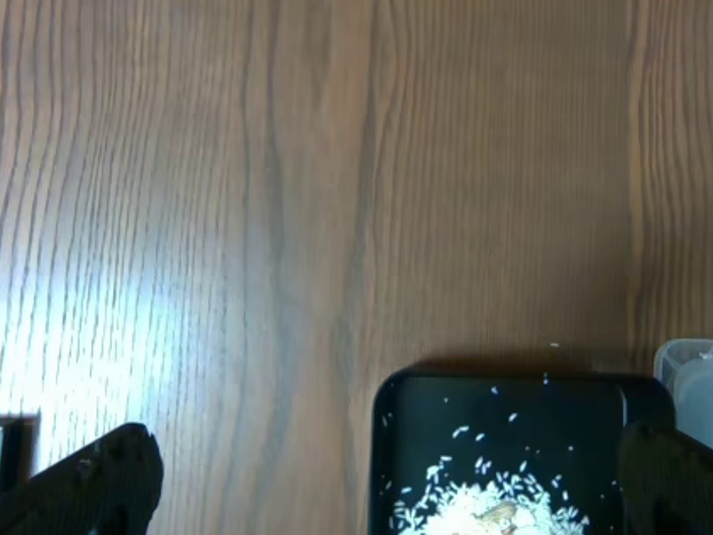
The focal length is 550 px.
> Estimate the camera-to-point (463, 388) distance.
about 35.9 centimetres
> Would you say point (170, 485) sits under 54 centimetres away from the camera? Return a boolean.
true
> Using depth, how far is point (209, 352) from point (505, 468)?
about 20.7 centimetres
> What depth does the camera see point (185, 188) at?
about 36.7 centimetres
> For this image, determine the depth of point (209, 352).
about 35.7 centimetres
